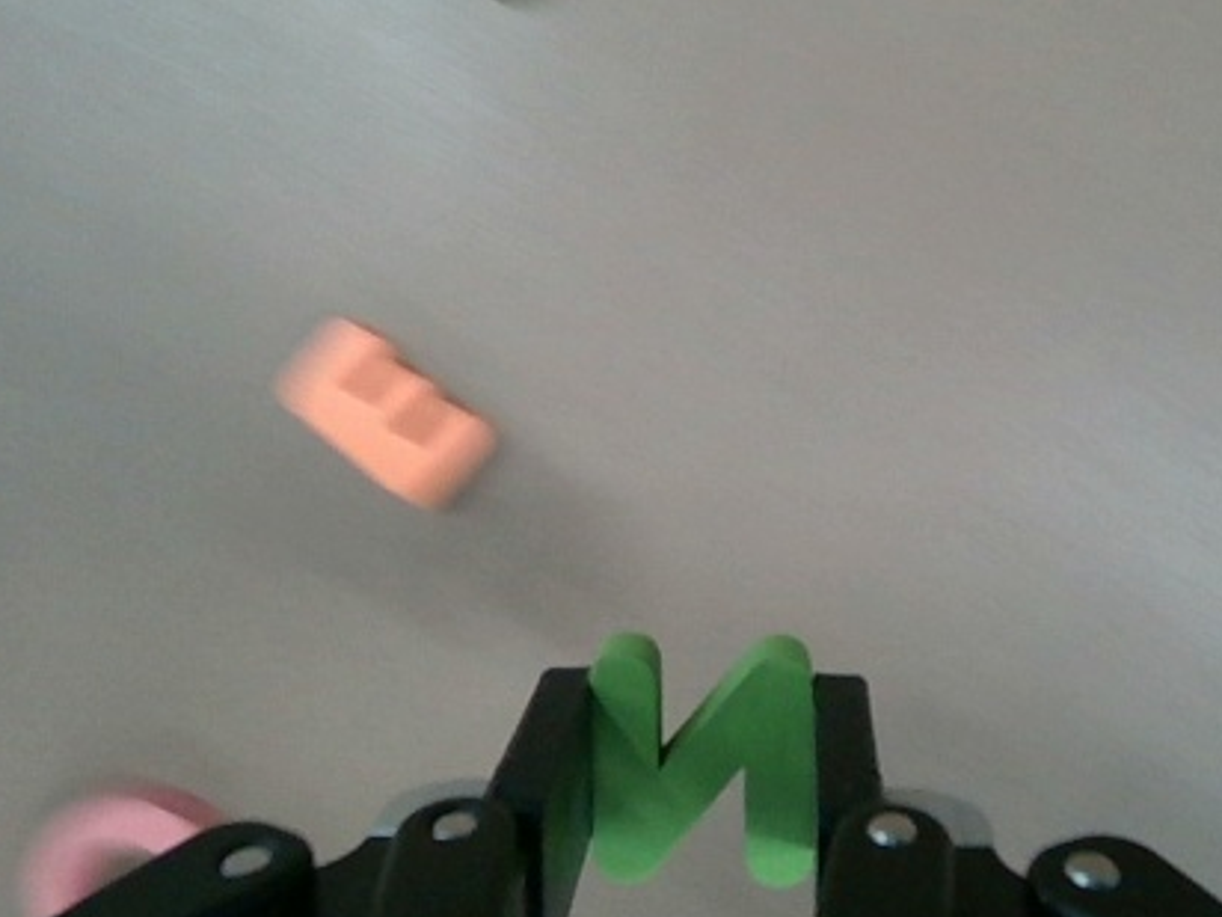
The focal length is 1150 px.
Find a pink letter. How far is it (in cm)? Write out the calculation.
Position in the image: (108, 844)
Opposite edges: (17, 884), (183, 791)
Size in the image = √((183 - 17)² + (884 - 791)²) = 190 px
Physical size ≈ 3.5 cm
Depth = focal length × physical size / size in the image = 1150 × 3.5 / 190 = 21.2 cm
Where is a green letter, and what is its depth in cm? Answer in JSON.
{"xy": [698, 755], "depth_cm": 15.1}
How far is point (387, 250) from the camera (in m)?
0.218
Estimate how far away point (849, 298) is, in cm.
22.5
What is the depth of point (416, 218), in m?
0.218
